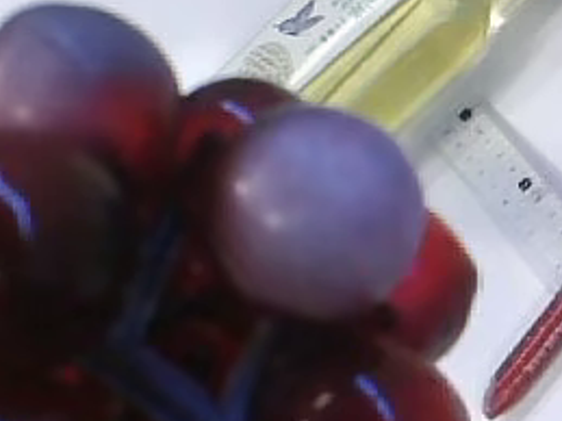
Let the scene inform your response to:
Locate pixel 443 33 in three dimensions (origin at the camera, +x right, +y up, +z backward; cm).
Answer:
(6.9, 7.5, -45.2)

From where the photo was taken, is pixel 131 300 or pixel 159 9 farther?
pixel 159 9

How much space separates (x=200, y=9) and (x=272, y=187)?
0.51m

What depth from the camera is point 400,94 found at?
465 millimetres

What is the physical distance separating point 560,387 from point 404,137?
13.9cm

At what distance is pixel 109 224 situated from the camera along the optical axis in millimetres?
88

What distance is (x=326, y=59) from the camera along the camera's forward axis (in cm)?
44.6

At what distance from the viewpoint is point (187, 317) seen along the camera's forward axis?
3.74 inches

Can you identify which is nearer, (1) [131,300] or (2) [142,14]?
(1) [131,300]

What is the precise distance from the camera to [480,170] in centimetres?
44.9

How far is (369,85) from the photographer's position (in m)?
0.46

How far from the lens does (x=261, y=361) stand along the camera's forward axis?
0.10 m

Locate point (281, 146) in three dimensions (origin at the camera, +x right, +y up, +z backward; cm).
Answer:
(0.0, 0.5, -8.9)

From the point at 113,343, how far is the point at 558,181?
364mm

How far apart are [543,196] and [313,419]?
350 mm

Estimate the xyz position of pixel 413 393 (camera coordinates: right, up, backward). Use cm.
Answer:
(1.2, -1.6, -9.2)

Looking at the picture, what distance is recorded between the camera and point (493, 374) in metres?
0.40

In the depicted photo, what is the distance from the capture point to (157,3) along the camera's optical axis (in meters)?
0.60

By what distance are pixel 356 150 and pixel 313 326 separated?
0.02m
